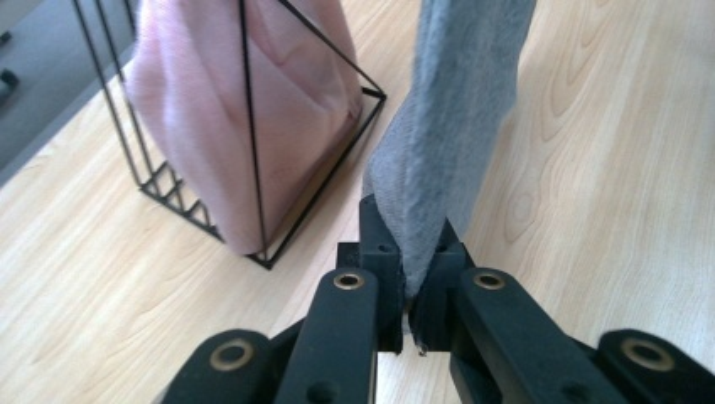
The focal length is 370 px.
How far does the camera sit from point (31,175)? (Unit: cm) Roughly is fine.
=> It's roughly 37 centimetres from the lens.
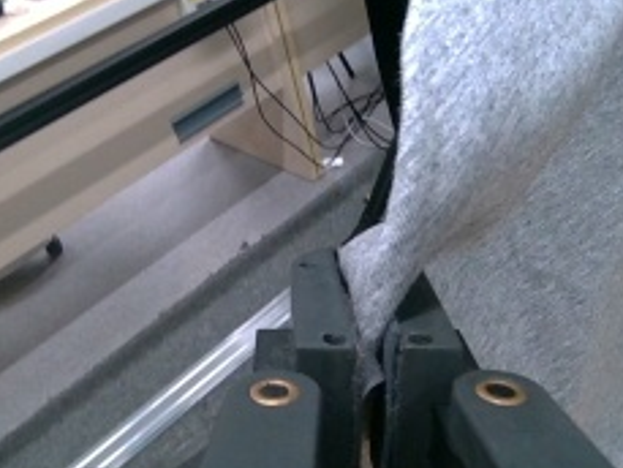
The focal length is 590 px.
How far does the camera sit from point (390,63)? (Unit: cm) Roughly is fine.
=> It's roughly 158 centimetres from the lens.
